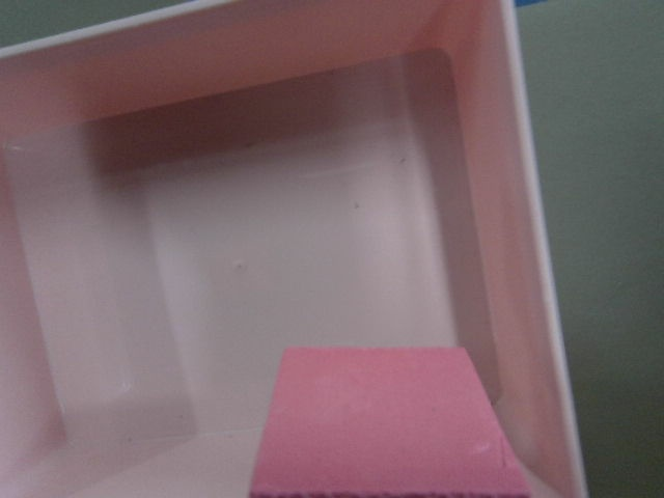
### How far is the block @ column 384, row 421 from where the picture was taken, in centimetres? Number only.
12

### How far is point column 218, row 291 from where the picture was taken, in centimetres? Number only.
31

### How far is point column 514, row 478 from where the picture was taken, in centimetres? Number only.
11

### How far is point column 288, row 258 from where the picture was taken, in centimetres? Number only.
31

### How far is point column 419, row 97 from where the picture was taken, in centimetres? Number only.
29

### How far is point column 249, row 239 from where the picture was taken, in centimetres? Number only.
31

